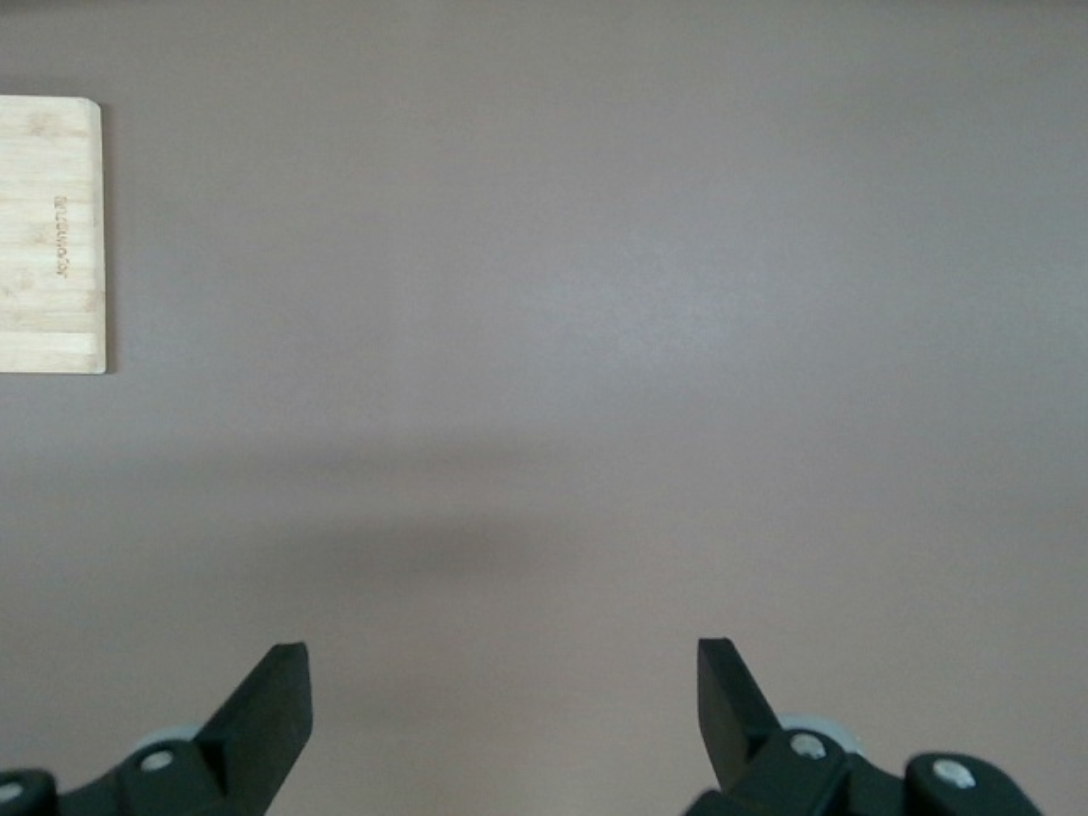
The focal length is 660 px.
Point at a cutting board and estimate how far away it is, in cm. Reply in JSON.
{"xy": [51, 136], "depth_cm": 56.7}
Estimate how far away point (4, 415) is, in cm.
59.4
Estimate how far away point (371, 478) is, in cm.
60.0
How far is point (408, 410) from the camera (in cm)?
59.6
